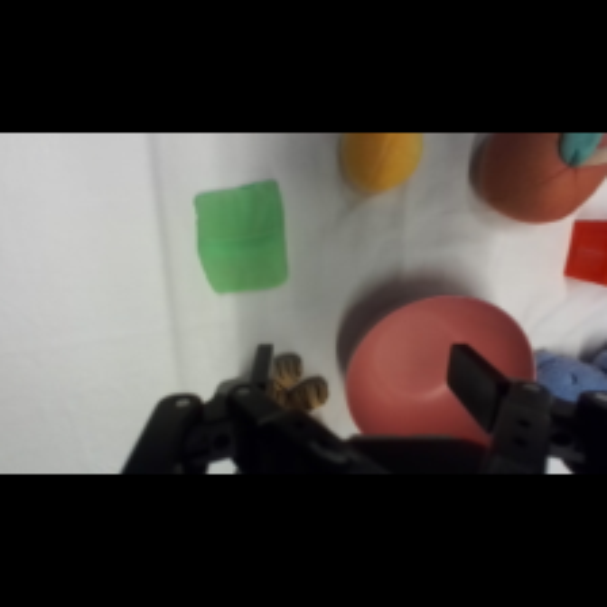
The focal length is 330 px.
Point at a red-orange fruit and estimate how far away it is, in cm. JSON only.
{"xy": [535, 177], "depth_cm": 25.8}
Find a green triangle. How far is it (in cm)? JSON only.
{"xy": [242, 237], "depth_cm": 28.5}
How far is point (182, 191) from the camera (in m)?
0.310
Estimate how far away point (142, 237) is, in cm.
32.2
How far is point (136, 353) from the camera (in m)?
0.357
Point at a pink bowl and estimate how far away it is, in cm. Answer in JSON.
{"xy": [432, 367], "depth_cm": 36.3}
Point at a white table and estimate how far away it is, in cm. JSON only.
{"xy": [82, 272], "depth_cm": 33.0}
